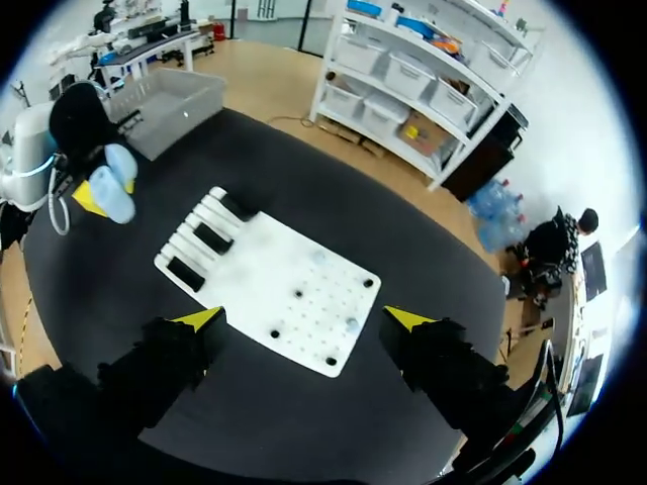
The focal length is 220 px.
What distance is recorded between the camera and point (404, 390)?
0.781ft

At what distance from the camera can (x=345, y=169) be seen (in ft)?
1.29

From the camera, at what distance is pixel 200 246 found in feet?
0.89

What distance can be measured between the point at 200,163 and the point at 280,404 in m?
0.41

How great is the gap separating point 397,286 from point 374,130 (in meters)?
1.45

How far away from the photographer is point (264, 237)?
0.967 ft

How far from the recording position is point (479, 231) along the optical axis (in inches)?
58.28

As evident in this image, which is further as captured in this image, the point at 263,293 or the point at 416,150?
the point at 416,150

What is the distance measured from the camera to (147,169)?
313 millimetres

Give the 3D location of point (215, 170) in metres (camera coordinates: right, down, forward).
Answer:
(-0.167, -0.116, 0.338)

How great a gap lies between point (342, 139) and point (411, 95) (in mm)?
691

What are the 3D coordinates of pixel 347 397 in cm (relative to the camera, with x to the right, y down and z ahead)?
(4.9, 21.9, 22.5)

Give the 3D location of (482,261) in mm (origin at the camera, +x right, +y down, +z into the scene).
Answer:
(395, 58, 373)

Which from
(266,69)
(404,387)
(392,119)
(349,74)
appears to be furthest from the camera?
(266,69)

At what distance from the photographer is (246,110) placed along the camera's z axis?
61.96 inches

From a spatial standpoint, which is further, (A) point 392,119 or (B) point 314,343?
(A) point 392,119

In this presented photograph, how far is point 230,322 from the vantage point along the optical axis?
0.785 ft

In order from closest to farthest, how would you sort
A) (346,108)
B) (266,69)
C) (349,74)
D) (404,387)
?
(404,387) → (349,74) → (346,108) → (266,69)

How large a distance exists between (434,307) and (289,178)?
33.4 cm

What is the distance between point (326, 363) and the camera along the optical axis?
0.781ft

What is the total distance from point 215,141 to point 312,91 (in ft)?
6.67

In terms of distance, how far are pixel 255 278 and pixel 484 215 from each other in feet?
6.83

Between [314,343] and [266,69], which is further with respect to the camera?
[266,69]
